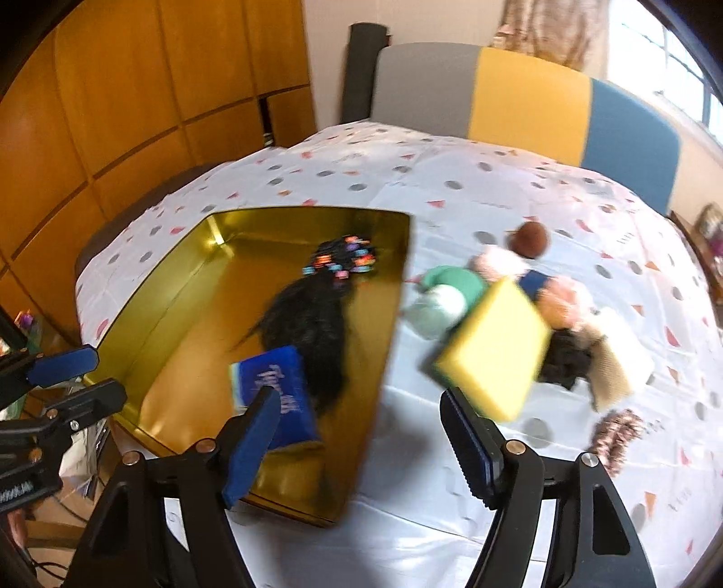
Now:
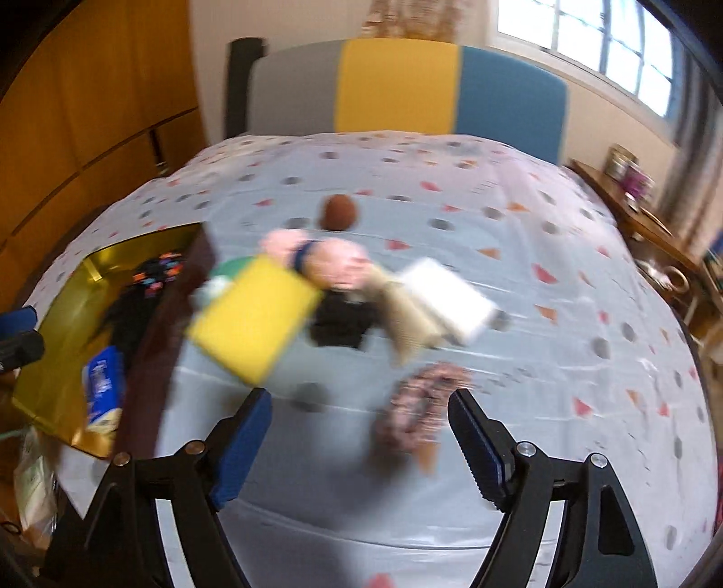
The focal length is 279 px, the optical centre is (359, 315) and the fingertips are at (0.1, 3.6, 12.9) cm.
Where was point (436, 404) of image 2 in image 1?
[623, 446]
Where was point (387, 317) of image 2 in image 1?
[594, 362]
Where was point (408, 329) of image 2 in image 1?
[615, 378]
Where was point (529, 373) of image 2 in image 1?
[662, 425]
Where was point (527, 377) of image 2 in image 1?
[660, 428]
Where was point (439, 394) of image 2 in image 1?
[624, 437]
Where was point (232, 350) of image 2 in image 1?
[491, 381]
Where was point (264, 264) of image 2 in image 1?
[510, 289]
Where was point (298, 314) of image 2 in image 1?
[540, 351]
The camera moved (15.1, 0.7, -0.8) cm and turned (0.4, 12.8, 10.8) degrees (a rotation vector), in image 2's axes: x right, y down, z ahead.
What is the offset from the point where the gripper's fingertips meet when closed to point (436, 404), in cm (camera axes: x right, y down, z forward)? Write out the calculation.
Match in image 1: (623, 446)
Lens distortion: too large to triangulate
Estimated depth ≈ 19.4 cm
Right of the camera ≈ 5.7 cm
Down from the camera ≈ 6.6 cm
Offset = (right, down, depth) - fingertips = (5.7, 6.6, 19.4) - (0.1, 3.6, 12.9) = (5.6, 3.0, 6.5) cm
Between the fingers? no
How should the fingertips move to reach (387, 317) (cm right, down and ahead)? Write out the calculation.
Match in image 1: (594, 362)
Lens distortion: too large to triangulate
Estimated depth ≈ 24.2 cm
Right of the camera = (x - centre x) × depth / focal length = (387 - 359) × 24.2 / 279 = 2.4 cm
Down from the camera = (y - centre y) × depth / focal length = (317 - 315) × 24.2 / 279 = 0.2 cm
Offset = (right, down, depth) - fingertips = (2.4, 0.2, 24.2) - (0.1, 3.6, 12.9) = (2.3, -3.4, 11.3) cm
Between the fingers? no
